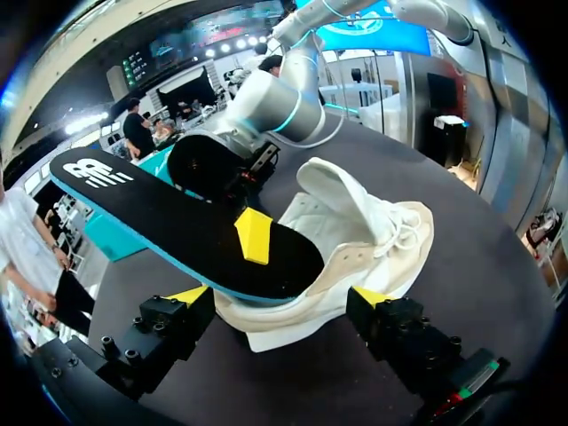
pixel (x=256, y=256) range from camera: 5.2in
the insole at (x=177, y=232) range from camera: 4.1in
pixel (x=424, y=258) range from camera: 6.6in
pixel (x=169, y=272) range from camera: 11.9in
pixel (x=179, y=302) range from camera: 2.7in
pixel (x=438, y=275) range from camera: 7.0in
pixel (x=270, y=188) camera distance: 16.7in
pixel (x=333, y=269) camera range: 5.0in
